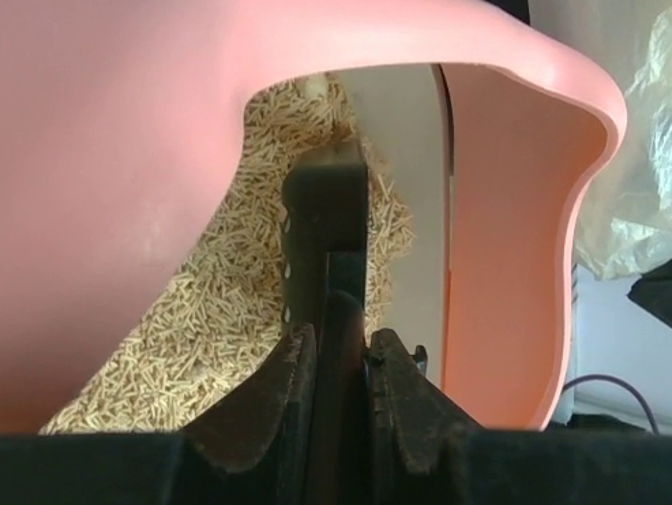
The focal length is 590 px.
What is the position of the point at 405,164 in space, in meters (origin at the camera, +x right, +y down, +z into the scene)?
(0.034, -0.043, 0.286)

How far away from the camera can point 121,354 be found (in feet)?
0.745

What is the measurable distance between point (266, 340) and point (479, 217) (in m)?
0.114

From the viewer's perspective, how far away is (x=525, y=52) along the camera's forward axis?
15.7 cm

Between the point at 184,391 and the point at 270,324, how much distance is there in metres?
0.051

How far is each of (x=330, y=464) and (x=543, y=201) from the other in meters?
0.168

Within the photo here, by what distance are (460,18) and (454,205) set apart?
162 mm

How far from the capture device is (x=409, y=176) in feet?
0.943

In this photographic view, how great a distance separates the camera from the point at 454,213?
27.9 cm

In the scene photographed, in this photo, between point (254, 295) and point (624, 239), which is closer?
point (624, 239)

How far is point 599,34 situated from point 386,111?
105 mm

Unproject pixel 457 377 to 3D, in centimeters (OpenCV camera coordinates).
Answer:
(6.2, 6.4, 30.0)

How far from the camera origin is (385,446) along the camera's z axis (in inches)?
2.91

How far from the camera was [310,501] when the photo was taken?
86mm

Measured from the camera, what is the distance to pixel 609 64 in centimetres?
19.5

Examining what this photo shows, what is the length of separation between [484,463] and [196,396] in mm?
237

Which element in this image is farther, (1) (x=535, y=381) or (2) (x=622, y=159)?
(1) (x=535, y=381)

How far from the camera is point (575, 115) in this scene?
0.660 ft

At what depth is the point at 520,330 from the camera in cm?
25.8

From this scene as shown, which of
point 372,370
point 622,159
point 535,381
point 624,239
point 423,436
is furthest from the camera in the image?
point 535,381

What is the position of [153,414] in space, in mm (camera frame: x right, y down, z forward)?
(-74, 65, 238)

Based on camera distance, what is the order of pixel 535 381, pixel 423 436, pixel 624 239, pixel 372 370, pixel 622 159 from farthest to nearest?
pixel 535 381, pixel 624 239, pixel 622 159, pixel 372 370, pixel 423 436
